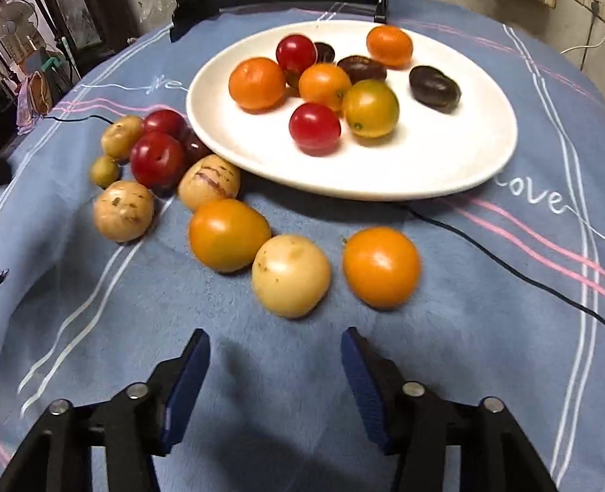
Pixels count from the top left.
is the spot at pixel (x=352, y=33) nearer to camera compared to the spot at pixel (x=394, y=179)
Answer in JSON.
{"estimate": false}
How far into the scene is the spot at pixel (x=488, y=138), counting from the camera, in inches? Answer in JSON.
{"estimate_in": 6}
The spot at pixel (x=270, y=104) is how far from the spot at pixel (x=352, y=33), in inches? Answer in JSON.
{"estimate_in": 6}
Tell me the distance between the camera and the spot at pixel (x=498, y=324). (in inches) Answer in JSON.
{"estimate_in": 5}
